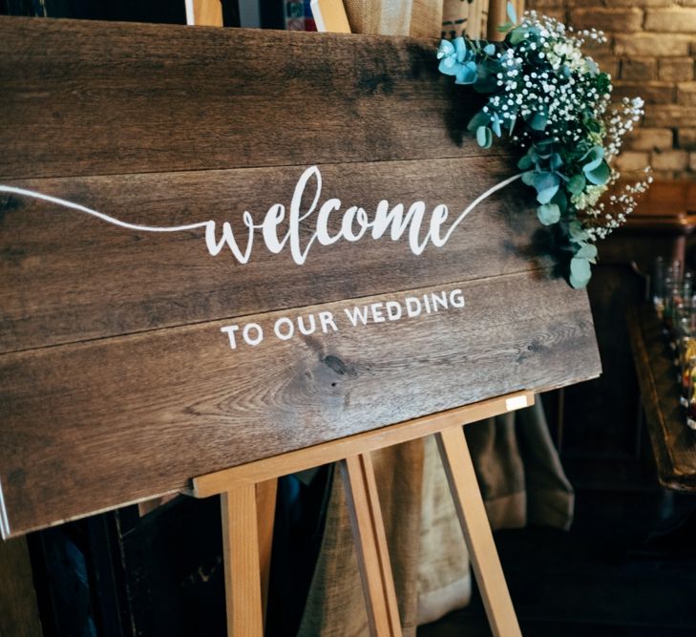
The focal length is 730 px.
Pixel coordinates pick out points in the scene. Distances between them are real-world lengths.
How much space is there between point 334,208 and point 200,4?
0.47 m

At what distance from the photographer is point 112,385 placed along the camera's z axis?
1.04m

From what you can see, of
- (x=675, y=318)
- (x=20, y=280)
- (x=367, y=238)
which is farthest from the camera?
(x=675, y=318)

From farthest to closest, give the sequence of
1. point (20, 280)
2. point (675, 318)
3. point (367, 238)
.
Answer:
1. point (675, 318)
2. point (367, 238)
3. point (20, 280)

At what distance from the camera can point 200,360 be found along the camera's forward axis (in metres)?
1.11

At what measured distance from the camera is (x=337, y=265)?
1252 millimetres

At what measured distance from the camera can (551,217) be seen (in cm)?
148

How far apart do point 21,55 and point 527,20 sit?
38.0 inches

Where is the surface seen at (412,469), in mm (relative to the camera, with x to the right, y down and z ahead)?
(173, 403, 1940)

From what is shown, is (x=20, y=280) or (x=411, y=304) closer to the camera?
(x=20, y=280)

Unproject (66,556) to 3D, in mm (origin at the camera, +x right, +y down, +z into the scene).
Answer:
(-595, 502, 1535)

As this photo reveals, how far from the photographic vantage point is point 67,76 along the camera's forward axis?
3.34 ft

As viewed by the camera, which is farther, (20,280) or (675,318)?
(675,318)

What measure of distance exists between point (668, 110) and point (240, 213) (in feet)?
8.80

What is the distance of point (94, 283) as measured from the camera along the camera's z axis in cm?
104

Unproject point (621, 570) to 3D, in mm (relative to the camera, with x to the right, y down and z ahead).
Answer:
(940, 868, 2500)

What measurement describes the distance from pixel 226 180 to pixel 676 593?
6.85 ft

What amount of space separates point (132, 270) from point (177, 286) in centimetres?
7

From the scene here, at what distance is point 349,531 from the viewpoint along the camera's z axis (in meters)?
1.81

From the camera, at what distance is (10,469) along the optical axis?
961 mm

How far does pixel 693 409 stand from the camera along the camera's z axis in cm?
180

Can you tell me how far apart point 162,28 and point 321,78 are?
0.91ft

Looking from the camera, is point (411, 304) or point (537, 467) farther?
point (537, 467)
